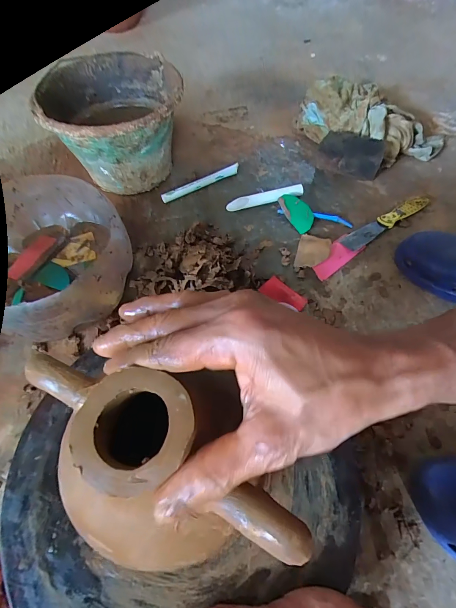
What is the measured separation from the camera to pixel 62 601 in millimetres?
278

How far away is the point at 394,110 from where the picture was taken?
651mm

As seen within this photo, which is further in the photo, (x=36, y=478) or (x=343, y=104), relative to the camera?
(x=343, y=104)

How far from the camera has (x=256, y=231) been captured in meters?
0.60

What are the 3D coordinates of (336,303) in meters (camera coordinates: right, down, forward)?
(0.171, 0.000, 0.514)

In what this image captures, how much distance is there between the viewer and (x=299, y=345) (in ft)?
0.53

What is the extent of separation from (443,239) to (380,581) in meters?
0.46

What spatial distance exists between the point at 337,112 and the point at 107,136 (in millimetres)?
470

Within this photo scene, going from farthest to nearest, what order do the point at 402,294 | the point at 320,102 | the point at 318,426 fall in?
the point at 320,102
the point at 402,294
the point at 318,426

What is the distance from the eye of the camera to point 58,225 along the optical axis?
1.888ft

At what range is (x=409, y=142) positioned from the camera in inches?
25.57

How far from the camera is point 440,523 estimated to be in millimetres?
333

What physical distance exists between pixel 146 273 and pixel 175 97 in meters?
0.30

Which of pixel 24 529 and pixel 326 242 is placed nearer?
pixel 24 529

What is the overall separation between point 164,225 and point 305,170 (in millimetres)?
316

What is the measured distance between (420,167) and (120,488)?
760 mm

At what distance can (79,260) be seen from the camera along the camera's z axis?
0.55 meters

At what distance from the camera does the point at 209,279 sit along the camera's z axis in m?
0.49

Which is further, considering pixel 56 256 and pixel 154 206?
pixel 154 206

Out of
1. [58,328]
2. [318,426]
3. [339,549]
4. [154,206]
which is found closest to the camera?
[318,426]

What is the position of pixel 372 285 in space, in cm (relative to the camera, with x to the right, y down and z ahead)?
(23.6, -3.1, 53.1)

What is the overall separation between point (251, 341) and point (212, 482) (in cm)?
6.9

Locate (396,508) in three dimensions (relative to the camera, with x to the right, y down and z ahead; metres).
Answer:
(0.195, 0.237, 0.376)
